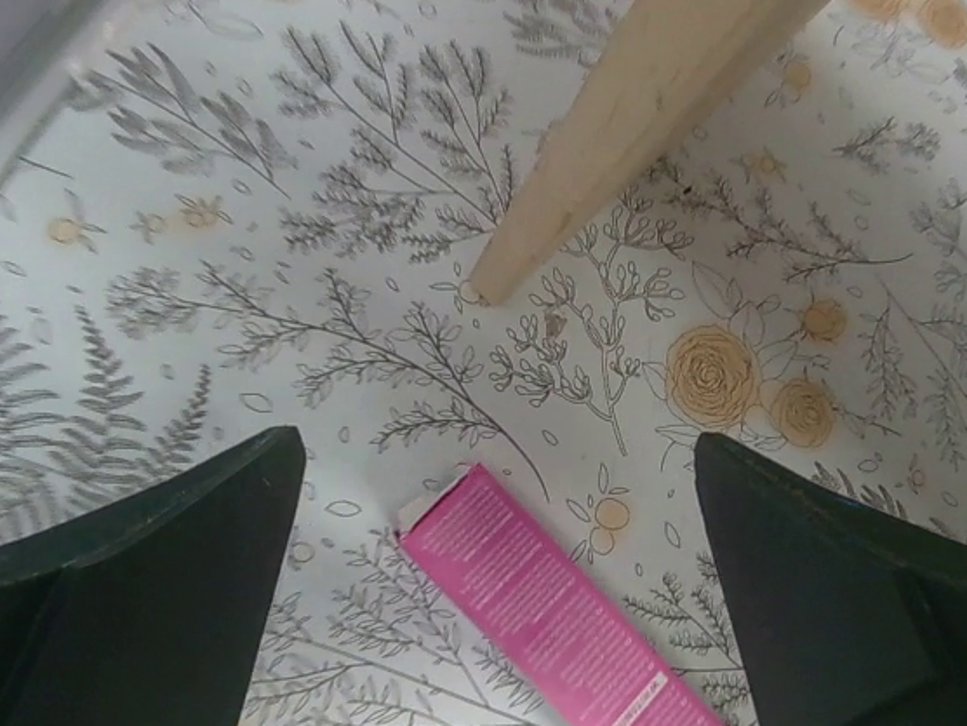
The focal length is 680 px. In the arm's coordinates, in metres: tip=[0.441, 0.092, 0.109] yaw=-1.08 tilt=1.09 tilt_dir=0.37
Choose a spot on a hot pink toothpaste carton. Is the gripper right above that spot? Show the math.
Hot pink toothpaste carton: at (468, 533)
Where the gripper would land: (439, 468)
Gap right in the image ≈ 0.004 m
Gap up in the image ≈ -0.020 m
Image right, in the arm's axes = (cos(yaw), sin(yaw)) = (cos(-1.08), sin(-1.08)) = (0.471, -0.882)
Image up, in the arm's axes = (-sin(yaw), cos(yaw)) = (0.882, 0.471)
Move = gap right × image right + gap up × image up = 0.004 × (0.471, -0.882) + (-0.020) × (0.882, 0.471) = (-0.016, -0.013) m
Target = tip + move = (0.441, 0.092) + (-0.016, -0.013) = (0.425, 0.079) m
Length of the move = √((-0.016)² + (-0.013)²) = 0.021 m
Lined up (within 0.02 m)? 0.021 ≥ 0.02, so no
